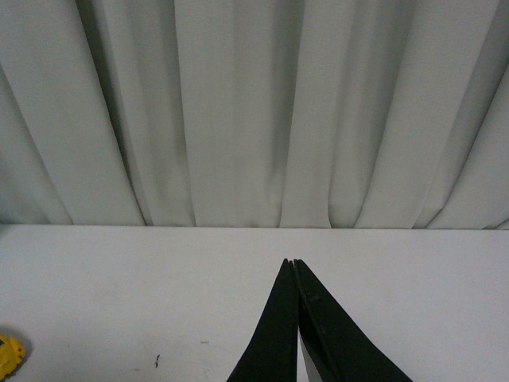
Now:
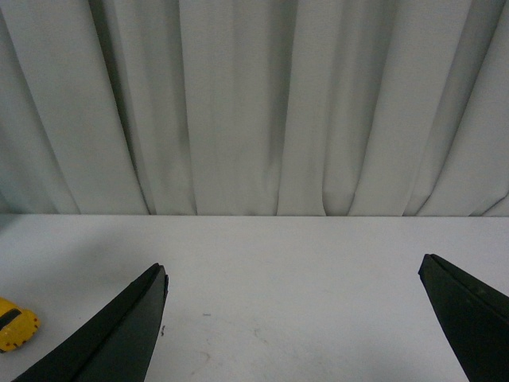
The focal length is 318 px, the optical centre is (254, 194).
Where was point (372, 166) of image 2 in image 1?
[382, 178]
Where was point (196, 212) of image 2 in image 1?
[194, 224]
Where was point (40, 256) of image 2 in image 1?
[28, 272]
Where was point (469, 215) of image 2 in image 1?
[483, 228]
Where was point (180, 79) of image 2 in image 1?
[176, 84]
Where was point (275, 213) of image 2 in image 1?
[278, 225]
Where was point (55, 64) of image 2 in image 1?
[39, 68]
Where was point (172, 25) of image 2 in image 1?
[167, 27]
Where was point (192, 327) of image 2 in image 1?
[189, 356]
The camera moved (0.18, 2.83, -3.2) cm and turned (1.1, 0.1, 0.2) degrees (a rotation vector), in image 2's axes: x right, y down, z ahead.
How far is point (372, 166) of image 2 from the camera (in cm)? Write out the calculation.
Same point in image 1: (382, 178)
Lens distortion: small
With the camera's turn undone = (382, 178) rotated by (-1.1, -0.1, -0.2) degrees = (381, 184)
Shift in y = 184 - 166 = 18 px
Pixels from centre = 184 - 194 = -10 px
Depth = (focal length × move down - pixels from centre × move ahead) / shift = (318 × 2.83 - (-10) × (-3.2)) / 18 = (899.94 - 32) / 18 = 867.94 / 18 = 48.2 cm
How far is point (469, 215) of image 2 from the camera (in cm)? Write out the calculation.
Same point in image 1: (483, 228)
Lens distortion: small
With the camera's turn undone = (483, 228) rotated by (-1.1, -0.1, -0.2) degrees = (483, 233)
Shift in y = 233 - 215 = 18 px
Pixels from centre = 233 - 194 = 39 px
Depth = (focal length × move down - pixels from centre × move ahead) / shift = (318 × 2.83 - 39 × (-3.2)) / 18 = (899.94 - (-124.8)) / 18 = 1024.74 / 18 = 56.9 cm
